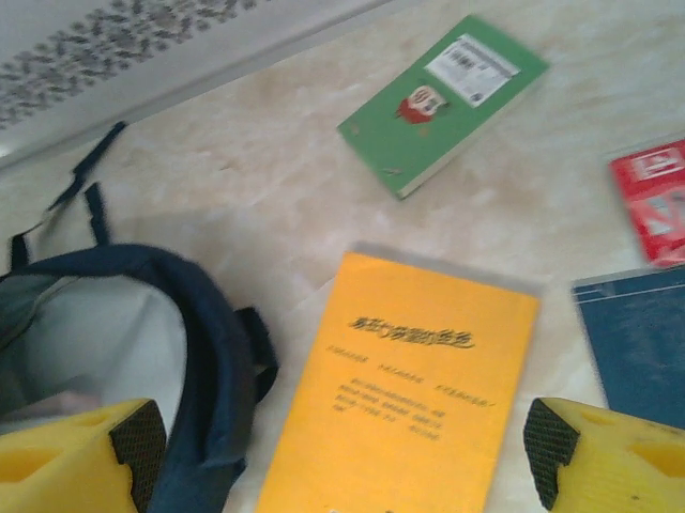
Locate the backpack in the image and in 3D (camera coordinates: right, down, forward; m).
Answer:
(202, 354), at (-0.088, 0.058, 0.263)

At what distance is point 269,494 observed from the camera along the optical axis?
295mm

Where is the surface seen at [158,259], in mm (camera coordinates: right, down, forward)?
(-135, -1, 308)

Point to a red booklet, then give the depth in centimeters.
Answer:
[652, 198], 26.3 centimeters

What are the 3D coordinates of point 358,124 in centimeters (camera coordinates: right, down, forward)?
(1.3, -11.7, 35.9)

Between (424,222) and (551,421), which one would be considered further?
(424,222)

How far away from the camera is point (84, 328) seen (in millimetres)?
368

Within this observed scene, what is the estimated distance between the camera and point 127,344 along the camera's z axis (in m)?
0.35

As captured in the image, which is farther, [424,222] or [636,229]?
[424,222]

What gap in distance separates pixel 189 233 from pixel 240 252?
0.237ft

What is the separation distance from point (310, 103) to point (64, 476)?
39.7 cm

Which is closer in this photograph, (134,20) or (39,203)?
(134,20)

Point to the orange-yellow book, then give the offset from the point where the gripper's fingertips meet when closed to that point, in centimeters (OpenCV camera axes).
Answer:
[407,386], offset (4.2, 4.8, 18.6)

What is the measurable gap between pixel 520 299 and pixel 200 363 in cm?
20.5

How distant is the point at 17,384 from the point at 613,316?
48.0cm

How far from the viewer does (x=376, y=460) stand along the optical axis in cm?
27.3

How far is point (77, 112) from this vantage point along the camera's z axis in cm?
56.4

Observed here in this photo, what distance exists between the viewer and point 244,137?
0.44 meters

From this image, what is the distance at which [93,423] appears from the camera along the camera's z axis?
78 mm

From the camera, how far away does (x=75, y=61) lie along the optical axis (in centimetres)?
48.8

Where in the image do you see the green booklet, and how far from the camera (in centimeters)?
(441, 102), 33.3 centimeters
